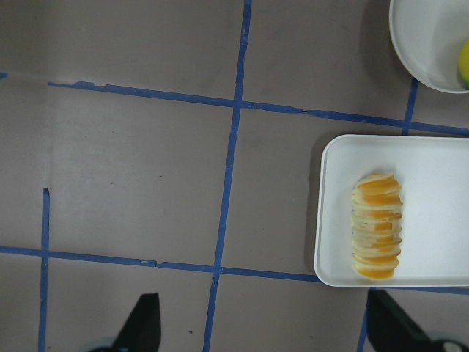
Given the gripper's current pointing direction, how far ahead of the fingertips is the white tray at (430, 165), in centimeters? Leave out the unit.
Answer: 32.9
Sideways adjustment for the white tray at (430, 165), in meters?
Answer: 0.266 to the right
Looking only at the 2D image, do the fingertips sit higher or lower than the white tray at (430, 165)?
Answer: lower
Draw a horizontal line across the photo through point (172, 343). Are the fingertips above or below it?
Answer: above
